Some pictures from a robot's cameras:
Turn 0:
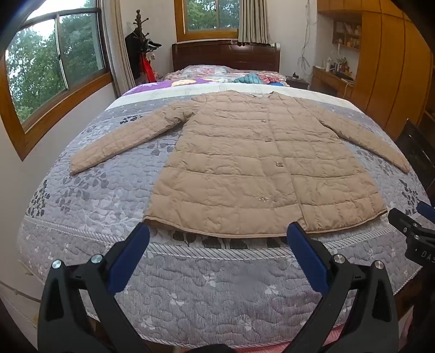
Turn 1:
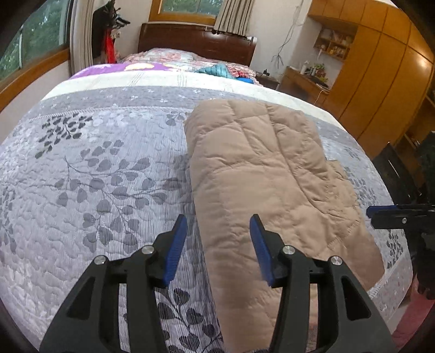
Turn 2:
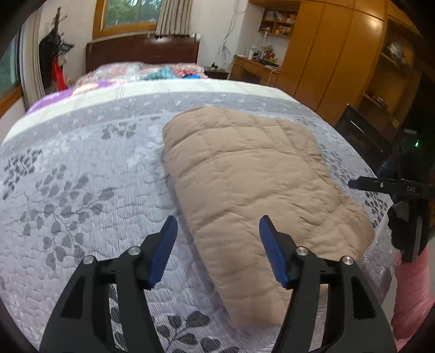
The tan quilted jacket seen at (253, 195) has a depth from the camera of 0.17 meters.
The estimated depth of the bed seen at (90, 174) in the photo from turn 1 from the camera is 0.19 meters.
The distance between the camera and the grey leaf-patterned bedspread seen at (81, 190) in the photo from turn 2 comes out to 0.18 meters.
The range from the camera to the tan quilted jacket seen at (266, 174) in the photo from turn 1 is 0.15 meters.
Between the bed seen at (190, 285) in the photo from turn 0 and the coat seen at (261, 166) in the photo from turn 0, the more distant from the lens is the coat.
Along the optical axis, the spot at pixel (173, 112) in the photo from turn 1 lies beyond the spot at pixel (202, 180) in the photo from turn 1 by 0.18 meters.
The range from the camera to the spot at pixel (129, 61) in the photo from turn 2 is 1.72 meters.
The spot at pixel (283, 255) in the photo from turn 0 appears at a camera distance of 0.21 meters.
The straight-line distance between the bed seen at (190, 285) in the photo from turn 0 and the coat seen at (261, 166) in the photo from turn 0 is 0.24 meters.
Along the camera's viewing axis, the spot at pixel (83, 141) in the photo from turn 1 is 0.22 meters out.
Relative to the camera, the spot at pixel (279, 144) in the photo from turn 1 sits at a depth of 0.17 meters.
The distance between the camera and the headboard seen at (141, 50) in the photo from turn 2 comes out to 1.68 meters.
